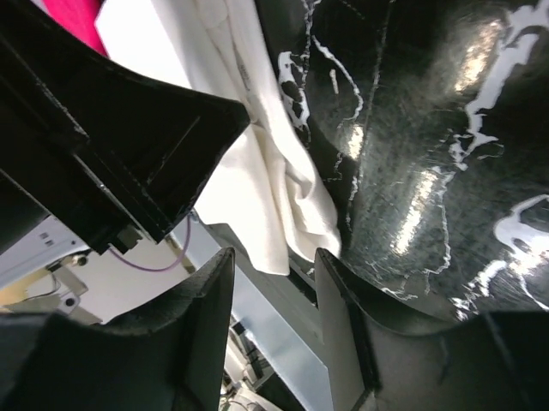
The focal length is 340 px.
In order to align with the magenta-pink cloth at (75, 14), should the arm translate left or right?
left
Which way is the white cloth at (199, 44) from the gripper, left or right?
left
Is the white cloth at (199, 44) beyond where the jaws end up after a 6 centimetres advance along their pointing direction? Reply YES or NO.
YES.
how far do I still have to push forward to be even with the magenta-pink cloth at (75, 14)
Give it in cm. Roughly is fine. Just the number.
37
